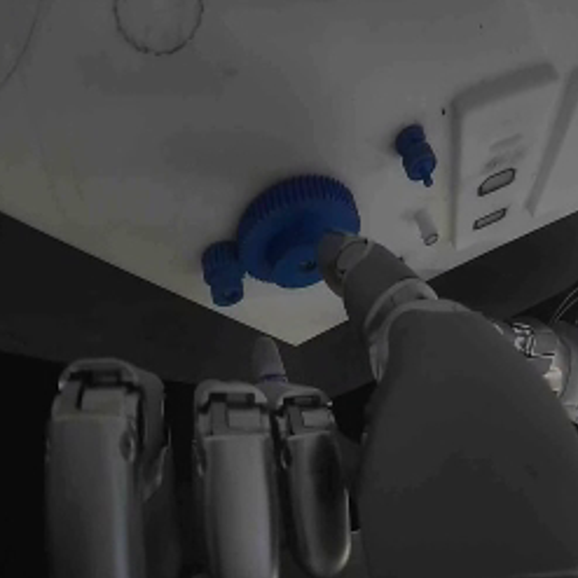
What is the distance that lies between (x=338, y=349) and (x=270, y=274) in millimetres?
234

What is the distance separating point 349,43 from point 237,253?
0.301 ft

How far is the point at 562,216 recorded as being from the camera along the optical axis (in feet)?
0.682

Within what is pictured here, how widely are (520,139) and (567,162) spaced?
0.060 meters

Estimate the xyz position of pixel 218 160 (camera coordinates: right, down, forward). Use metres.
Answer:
(-0.027, -0.039, 0.117)

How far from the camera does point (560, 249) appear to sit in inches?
11.24

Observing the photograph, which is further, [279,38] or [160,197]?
[160,197]

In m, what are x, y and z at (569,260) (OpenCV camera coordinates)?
(0.398, -0.050, 0.334)

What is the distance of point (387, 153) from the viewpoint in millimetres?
134

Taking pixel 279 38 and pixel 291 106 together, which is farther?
pixel 291 106

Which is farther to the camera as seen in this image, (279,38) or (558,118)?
(558,118)

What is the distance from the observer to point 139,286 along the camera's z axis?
0.540 feet

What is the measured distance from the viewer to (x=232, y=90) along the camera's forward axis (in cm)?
9.6

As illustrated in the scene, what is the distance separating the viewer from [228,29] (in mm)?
80

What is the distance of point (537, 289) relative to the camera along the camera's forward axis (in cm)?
40.3

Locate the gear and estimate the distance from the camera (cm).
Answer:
(281, 230), 14.0 cm

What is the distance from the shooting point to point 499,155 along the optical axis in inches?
5.19

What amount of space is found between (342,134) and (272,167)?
30 millimetres
